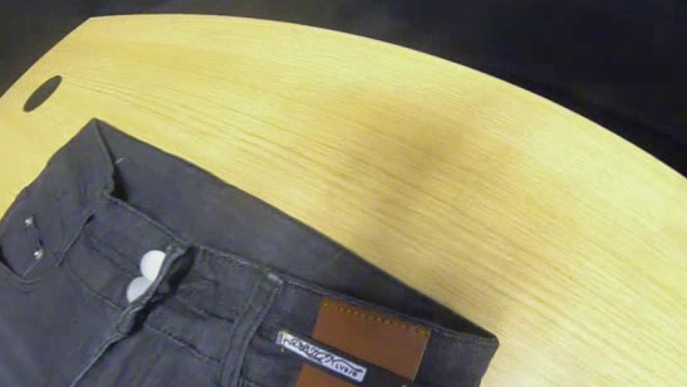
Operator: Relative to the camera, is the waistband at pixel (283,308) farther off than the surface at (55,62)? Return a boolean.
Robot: false
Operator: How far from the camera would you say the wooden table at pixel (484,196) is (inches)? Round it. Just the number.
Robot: 7
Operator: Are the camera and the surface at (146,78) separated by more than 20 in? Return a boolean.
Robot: false
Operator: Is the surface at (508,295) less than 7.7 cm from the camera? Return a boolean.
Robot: false
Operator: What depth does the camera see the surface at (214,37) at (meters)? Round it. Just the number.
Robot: 0.32
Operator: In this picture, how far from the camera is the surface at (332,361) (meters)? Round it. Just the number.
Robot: 0.14
